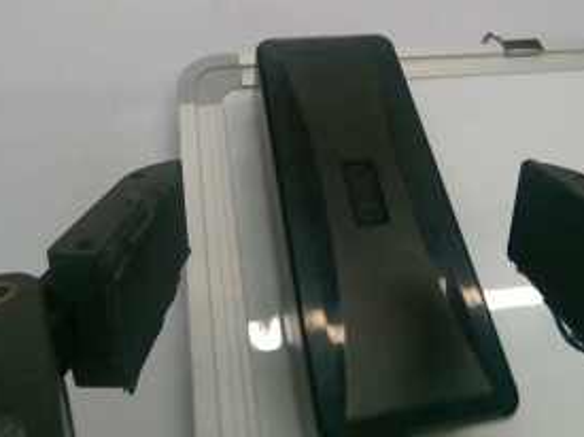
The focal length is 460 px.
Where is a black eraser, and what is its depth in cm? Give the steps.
Position in the image: (372, 223)
Opposite edges: (288, 245), (453, 216)
Span in pixels = √((453 - 288)² + (245 - 216)²) = 168 px
Real span ≈ 4.8 cm
Depth = focal length × real span / span in pixels = 460 × 4.8 / 168 = 13.1 cm
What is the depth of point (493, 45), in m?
0.206
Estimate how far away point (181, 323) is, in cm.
14.4
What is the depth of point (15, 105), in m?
0.180
